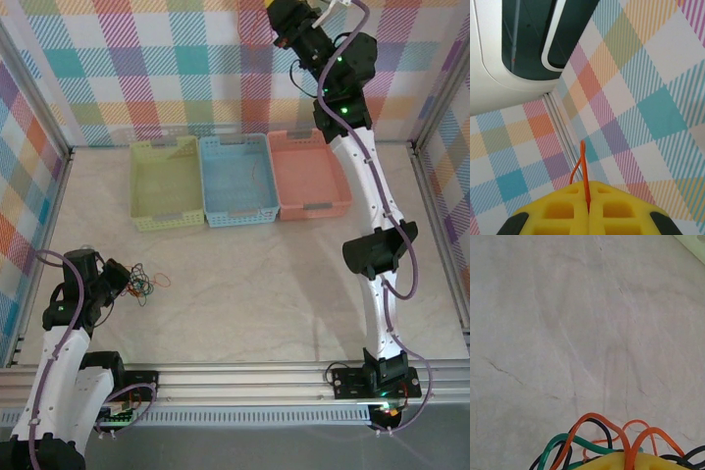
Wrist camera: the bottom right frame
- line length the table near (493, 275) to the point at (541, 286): 2.8 cm
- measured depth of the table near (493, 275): 18.8 cm
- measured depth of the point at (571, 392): 20.5 cm
